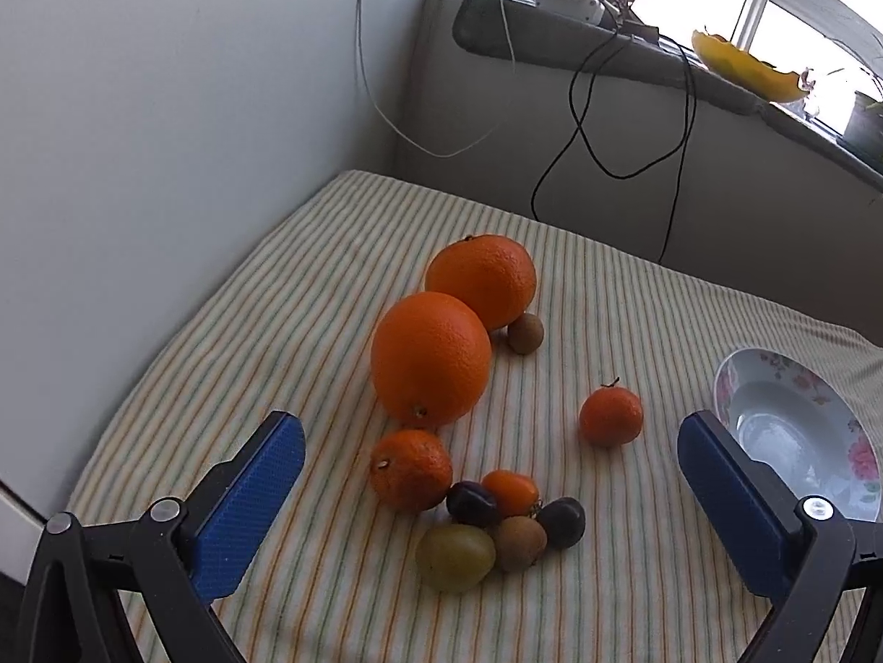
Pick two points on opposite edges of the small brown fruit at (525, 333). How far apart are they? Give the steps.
True size ≈ 2.9 cm
Edges: (509, 350), (540, 319)
Apparent size = sqrt((540 - 509)^2 + (350 - 319)^2) = 44 px
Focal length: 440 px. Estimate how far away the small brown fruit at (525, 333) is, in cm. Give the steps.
Distance from the camera = focal length * true size / apparent size = 440 * 2.9 / 44 = 29.0 cm
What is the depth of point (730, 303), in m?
0.41
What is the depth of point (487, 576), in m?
0.17
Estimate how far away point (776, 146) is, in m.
0.51
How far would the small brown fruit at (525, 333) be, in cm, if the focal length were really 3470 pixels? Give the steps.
Distance from the camera = focal length * true size / apparent size = 3470 * 2.9 / 44 = 228.7 cm
